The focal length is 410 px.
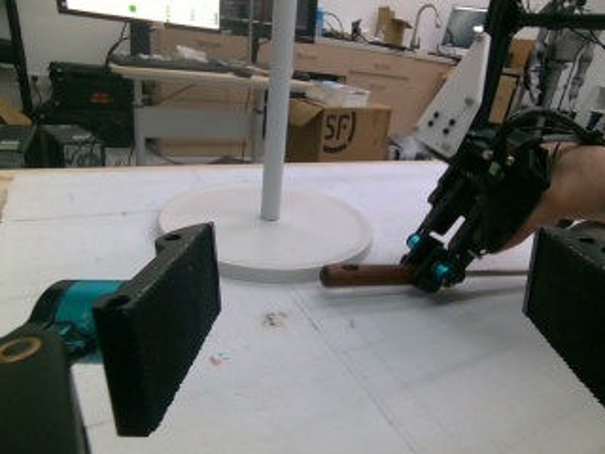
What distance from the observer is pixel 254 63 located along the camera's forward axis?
2.13 meters

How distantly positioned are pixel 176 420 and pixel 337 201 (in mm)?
320

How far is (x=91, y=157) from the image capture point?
173.9 centimetres

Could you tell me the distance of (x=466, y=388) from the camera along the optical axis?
0.24m

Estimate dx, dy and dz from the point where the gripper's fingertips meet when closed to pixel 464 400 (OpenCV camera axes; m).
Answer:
(0.078, 0.096, 0.125)

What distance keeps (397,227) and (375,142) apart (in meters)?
1.86

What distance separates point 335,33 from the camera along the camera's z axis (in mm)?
3067

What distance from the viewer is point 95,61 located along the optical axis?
2962 mm

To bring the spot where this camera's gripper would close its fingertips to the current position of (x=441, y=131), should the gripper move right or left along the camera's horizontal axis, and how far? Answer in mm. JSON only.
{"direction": "right", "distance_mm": 78}

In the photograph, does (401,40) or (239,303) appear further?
(401,40)

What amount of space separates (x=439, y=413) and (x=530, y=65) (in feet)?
12.40

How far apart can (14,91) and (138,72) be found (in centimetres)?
183.7

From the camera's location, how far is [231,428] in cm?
21.0

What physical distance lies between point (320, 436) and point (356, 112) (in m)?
2.01

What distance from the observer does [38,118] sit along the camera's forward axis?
2709 mm

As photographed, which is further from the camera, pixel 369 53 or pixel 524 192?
pixel 369 53

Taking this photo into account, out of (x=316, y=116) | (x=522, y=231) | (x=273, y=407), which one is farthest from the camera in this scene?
(x=316, y=116)

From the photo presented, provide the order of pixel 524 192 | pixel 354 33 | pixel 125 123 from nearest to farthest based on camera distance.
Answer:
1. pixel 524 192
2. pixel 125 123
3. pixel 354 33

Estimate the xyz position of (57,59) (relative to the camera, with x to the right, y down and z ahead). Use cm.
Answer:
(-163.7, -112.6, 286.7)

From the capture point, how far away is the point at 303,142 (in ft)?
6.93

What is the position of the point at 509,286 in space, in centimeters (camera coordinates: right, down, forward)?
(19.1, 5.5, 36.4)

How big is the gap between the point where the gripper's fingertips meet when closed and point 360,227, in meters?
0.31

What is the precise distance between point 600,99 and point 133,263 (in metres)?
5.87

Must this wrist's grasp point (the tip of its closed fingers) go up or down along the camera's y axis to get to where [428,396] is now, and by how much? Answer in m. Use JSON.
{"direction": "down", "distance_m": 0.093}

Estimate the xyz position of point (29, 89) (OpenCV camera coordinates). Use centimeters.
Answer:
(-170.7, -86.2, 269.2)

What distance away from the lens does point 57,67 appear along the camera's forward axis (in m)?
2.62

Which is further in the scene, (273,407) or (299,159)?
(299,159)
